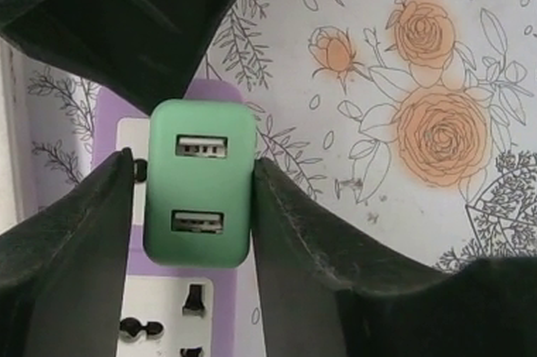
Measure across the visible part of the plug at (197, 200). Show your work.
True size ≈ 3.9 cm
Endpoints: (194, 265), (204, 102)
Size in the image = sqrt((204 - 194)^2 + (265 - 102)^2) = 163 px
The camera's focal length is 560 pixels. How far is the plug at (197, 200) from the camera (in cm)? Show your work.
Depth = focal length * true size / size in the image = 560 * 3.9 / 163 = 13.4 cm
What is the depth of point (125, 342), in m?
0.171
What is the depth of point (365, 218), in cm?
21.5
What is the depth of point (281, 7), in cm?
21.9
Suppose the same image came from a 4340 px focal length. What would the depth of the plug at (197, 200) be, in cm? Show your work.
Depth = focal length * true size / size in the image = 4340 * 3.9 / 163 = 103.8 cm
